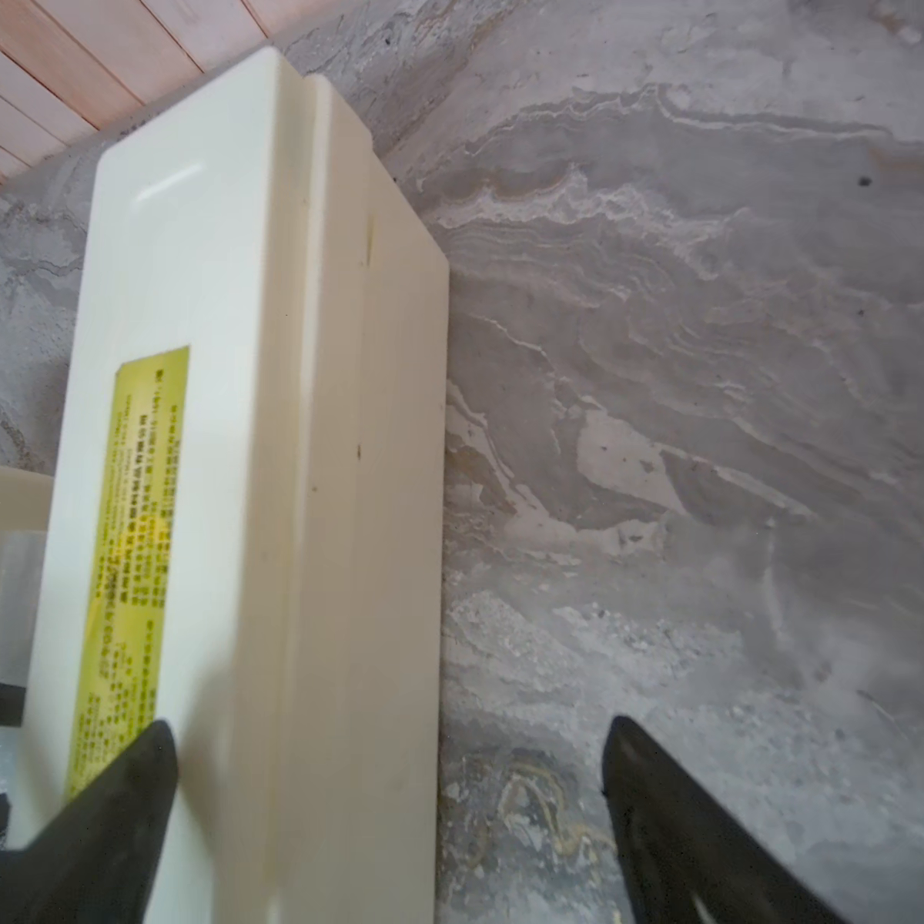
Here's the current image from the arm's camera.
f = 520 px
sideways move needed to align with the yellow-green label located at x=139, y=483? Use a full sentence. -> To line the gripper up with the yellow-green label located at x=139, y=483, it needs to move 6.2 cm left.
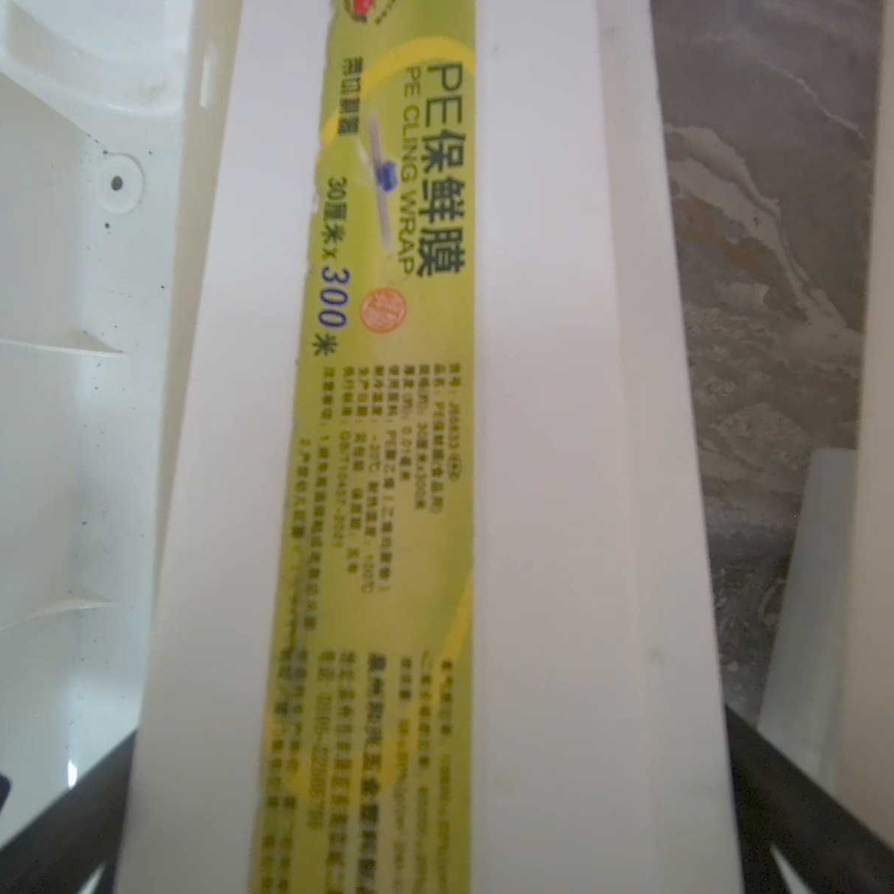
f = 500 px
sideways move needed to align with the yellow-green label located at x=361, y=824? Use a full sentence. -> To line the gripper up with the yellow-green label located at x=361, y=824, it needs to move 1.1 cm left.
